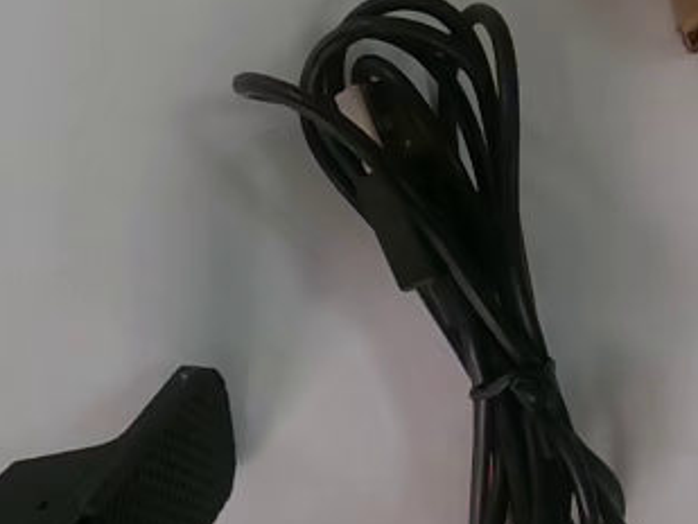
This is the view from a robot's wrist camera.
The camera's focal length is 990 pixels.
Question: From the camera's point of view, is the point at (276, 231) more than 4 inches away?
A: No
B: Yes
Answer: B

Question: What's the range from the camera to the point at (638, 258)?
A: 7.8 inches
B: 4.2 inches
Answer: A

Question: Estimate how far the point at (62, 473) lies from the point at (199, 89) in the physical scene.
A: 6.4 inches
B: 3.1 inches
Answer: B

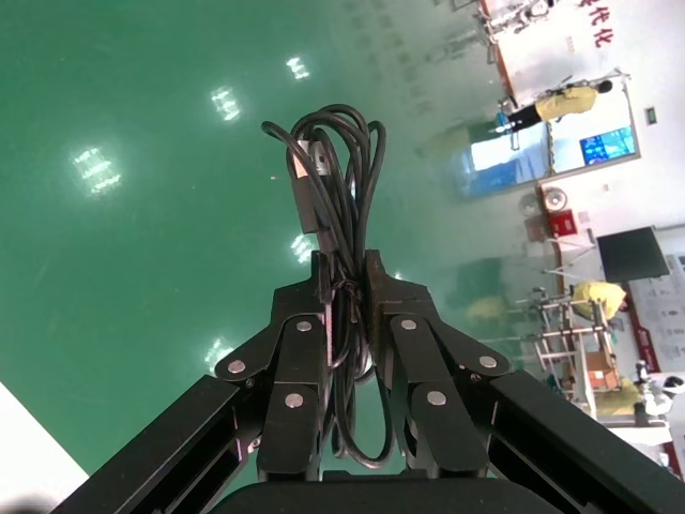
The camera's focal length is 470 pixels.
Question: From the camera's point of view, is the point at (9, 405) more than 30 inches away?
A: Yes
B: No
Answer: B

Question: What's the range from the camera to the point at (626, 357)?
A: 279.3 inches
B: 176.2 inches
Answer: B

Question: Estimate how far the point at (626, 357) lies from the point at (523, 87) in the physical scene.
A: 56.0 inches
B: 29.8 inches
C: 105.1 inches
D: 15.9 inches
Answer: C

